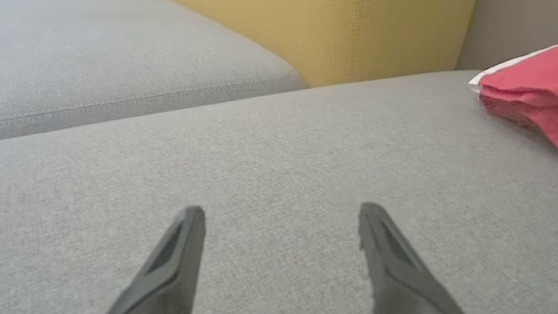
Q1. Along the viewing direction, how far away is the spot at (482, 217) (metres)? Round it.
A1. 0.26

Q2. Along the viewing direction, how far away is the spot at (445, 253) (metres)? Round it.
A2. 0.23

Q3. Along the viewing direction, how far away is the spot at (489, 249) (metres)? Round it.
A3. 0.24

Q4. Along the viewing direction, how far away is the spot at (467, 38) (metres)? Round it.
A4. 0.80

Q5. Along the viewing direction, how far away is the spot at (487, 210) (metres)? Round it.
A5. 0.27

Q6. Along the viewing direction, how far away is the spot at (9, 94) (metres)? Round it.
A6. 0.51

